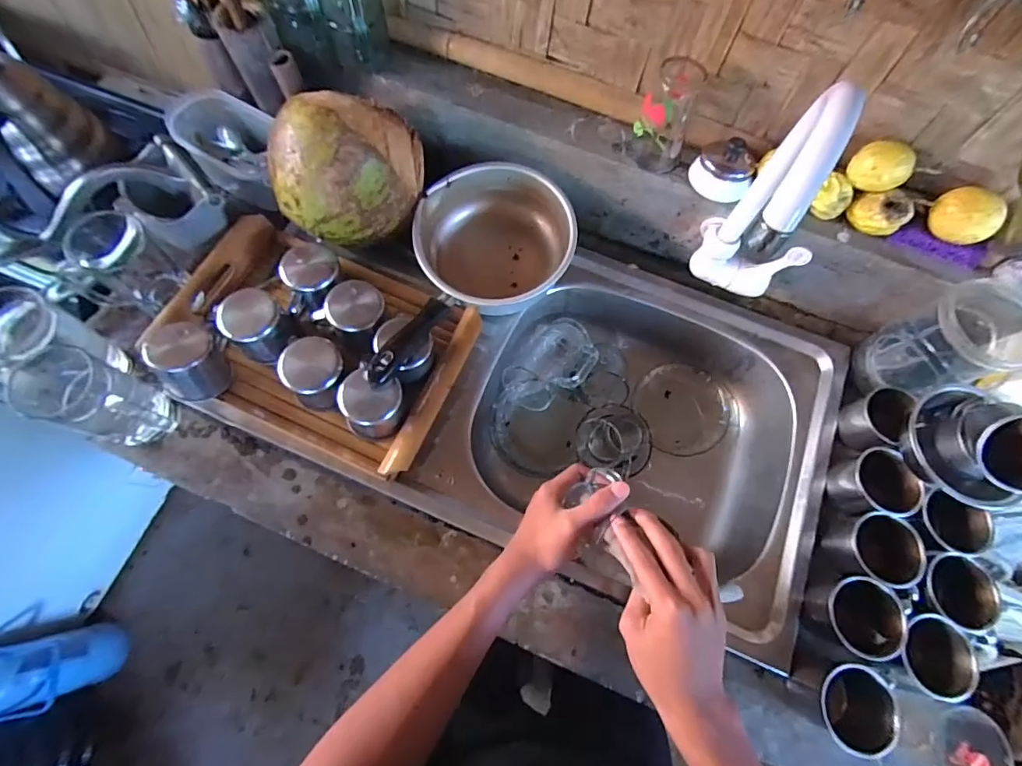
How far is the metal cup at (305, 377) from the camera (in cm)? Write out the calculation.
Edges: (312, 335), (312, 409)
Real size ≈ 8.3 cm
Size in the image = 409 − 335 = 74 px
Focal length ≈ 470 px
Distance = focal length × real size ÷ size in the image = 470 × 8.3 ÷ 74 = 52.7 cm
